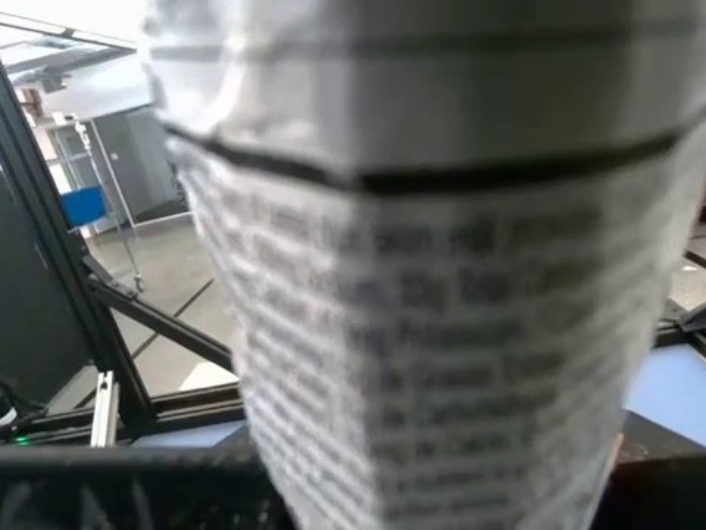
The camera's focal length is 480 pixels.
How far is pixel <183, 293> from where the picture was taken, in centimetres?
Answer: About 366.5 cm.
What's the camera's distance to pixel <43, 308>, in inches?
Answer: I'd say 113.4 in.
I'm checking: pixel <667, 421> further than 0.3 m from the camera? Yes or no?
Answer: yes
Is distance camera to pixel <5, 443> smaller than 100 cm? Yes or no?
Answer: yes
